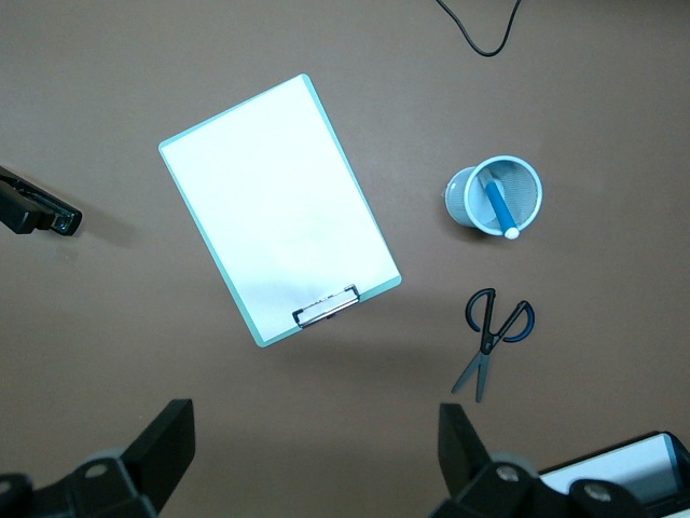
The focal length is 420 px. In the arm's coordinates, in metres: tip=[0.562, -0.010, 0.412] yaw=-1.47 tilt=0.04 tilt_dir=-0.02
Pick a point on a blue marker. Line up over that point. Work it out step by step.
Blue marker: at (499, 205)
Spot straight below the gripper: (335, 282)
Offset right in the picture ~ 0.195 m
Offset up in the picture ~ 0.099 m
Picture right, in the arm's axes = (cos(yaw), sin(yaw)) = (cos(-1.47), sin(-1.47)) = (0.101, -0.995)
Picture up, in the arm's axes = (-sin(yaw), cos(yaw)) = (0.995, 0.101)
Move = offset right * picture right + offset up * picture up = 0.195 * (0.101, -0.995) + 0.099 * (0.995, 0.101) = (0.118, -0.184) m
Goal = tip + move = (0.562, -0.010) + (0.118, -0.184) = (0.680, -0.194) m
Distance to move = sqrt(0.118**2 + (-0.184)**2) = 0.219 m
Lined up to begin with (within 0.02 m)? 0.219 >= 0.02, so no
